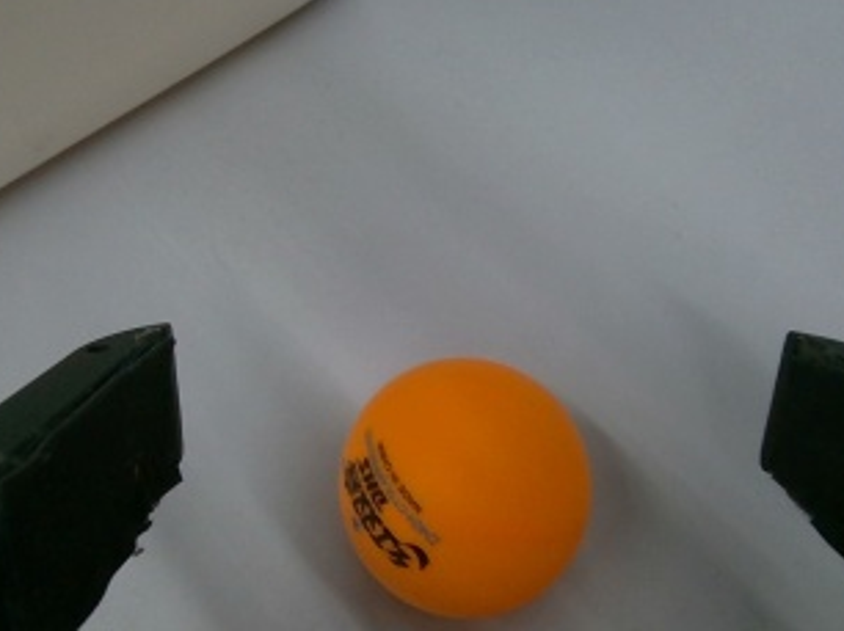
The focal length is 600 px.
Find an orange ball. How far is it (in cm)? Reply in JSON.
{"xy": [464, 486], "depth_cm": 8.3}
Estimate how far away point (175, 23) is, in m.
0.14
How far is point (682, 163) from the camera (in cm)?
15.5
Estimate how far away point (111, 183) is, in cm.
15.4
